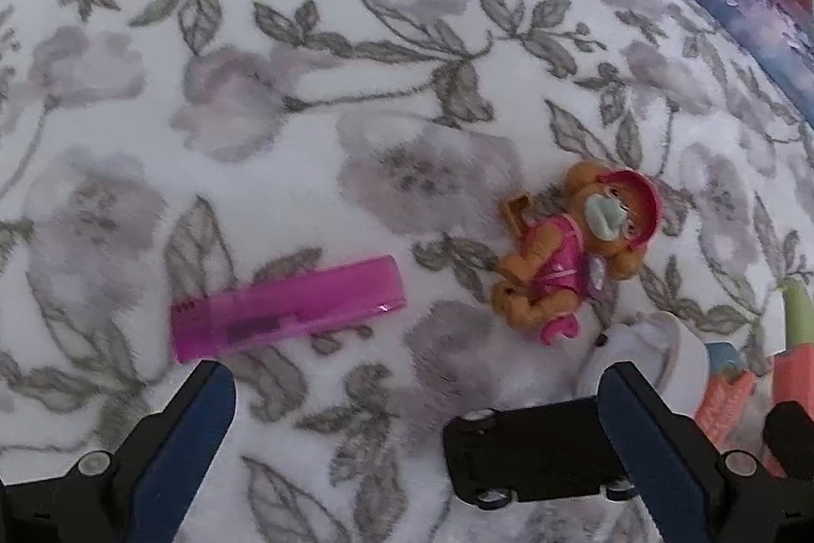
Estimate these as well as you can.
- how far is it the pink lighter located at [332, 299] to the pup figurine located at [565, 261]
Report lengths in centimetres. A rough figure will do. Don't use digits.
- eight centimetres
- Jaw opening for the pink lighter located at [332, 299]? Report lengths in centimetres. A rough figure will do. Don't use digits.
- two centimetres
